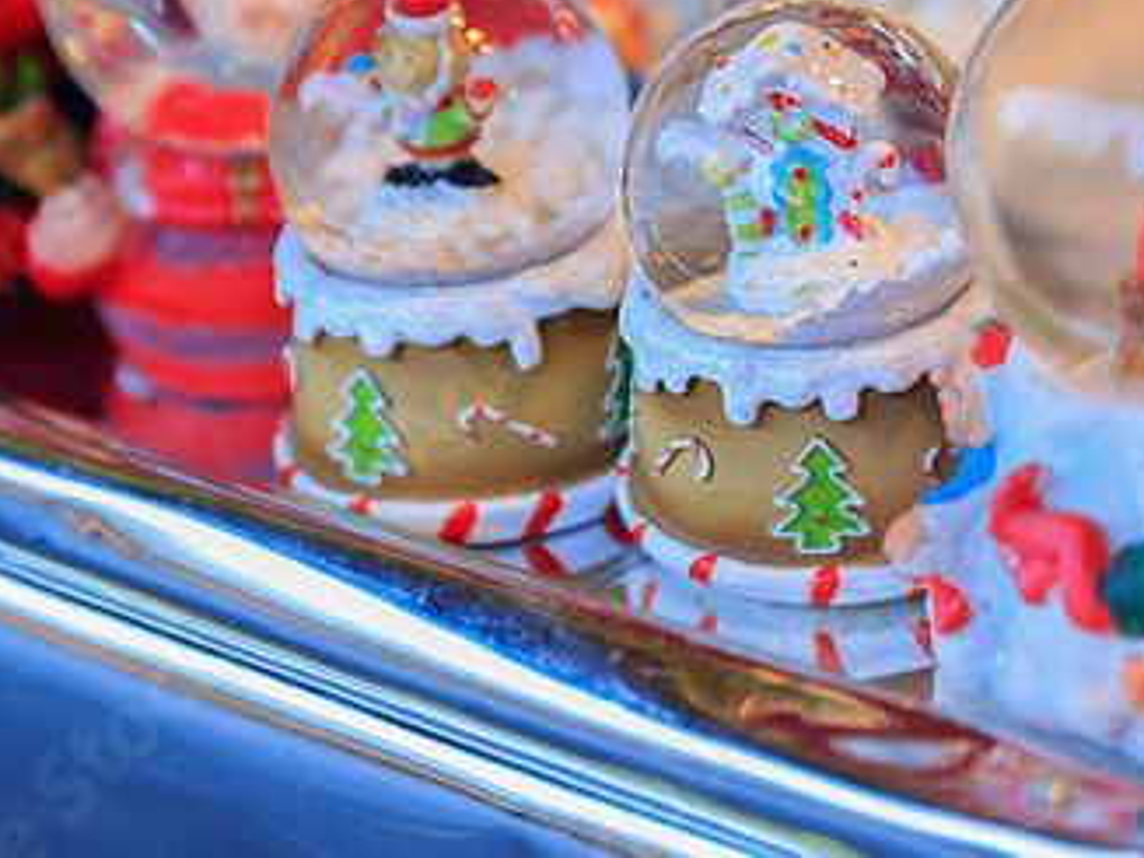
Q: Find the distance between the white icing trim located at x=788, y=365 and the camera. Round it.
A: Looks like 35 centimeters.
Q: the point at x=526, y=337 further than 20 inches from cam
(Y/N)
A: N
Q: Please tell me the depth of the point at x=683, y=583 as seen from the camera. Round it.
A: I'd estimate 37 centimeters.
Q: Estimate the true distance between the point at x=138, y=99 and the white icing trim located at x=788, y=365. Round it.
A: I get 13 centimeters.
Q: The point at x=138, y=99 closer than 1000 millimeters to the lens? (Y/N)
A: Y
